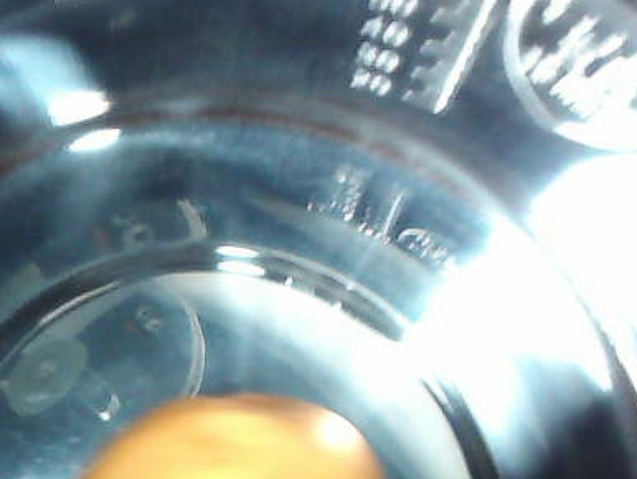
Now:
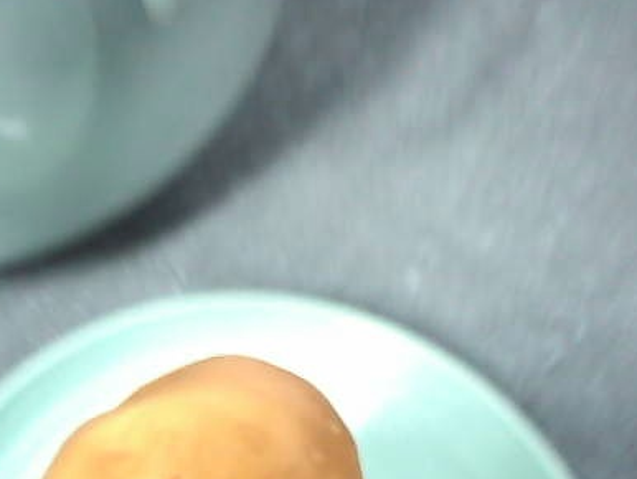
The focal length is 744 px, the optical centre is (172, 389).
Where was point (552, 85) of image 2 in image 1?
out of view
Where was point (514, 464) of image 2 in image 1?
out of view
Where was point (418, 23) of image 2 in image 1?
out of view
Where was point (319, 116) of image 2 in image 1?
out of view
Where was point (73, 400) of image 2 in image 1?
out of view
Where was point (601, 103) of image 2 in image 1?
out of view
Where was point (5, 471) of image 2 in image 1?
out of view
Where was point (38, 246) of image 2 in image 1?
out of view
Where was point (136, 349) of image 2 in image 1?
out of view
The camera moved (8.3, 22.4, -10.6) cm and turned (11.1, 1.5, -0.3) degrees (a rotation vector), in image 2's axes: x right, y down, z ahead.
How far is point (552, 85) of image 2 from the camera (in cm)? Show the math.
Match in image 1: out of view, so can't triangulate
Estimated depth ≈ 26.6 cm
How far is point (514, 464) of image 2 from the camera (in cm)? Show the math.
Match in image 1: out of view, so can't triangulate
Estimated depth ≈ 21.0 cm
